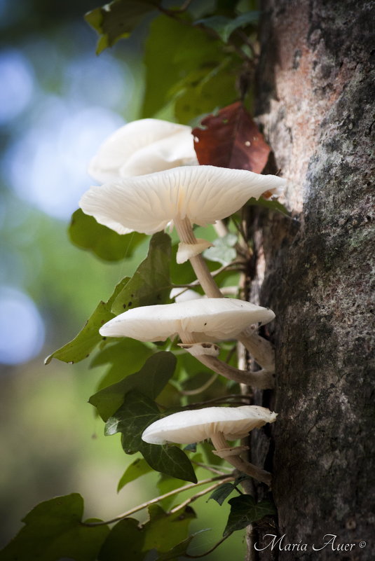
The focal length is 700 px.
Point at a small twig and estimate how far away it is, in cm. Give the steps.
Location: (153, 501)
Edge pixels: (82, 524), (233, 477)
Size in pixels = sqrt((233 - 82)**2 + (524 - 477)**2) = 158 px
Physical size ~ 7.0 cm
Distance = focal length * physical size / size in pixels = 700 * 7.0 / 158 = 31.0 cm
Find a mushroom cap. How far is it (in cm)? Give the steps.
Location: (174, 197)
Edge pixels: (83, 210), (284, 182)
Size in pixels = sqrt((284 - 83)**2 + (210 - 182)**2) = 203 px
Physical size ~ 7.5 cm
Distance = focal length * physical size / size in pixels = 700 * 7.5 / 203 = 25.9 cm
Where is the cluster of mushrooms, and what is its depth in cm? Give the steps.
Location: (181, 203)
Edge pixels: (144, 119), (240, 469)
Size in pixels = sqrt((240 - 144)**2 + (469 - 119)**2) = 363 px
Physical size ~ 13.5 cm
Distance = focal length * physical size / size in pixels = 700 * 13.5 / 363 = 26.0 cm
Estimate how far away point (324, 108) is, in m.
0.287
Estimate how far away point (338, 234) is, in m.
0.262
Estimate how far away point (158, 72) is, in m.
0.425
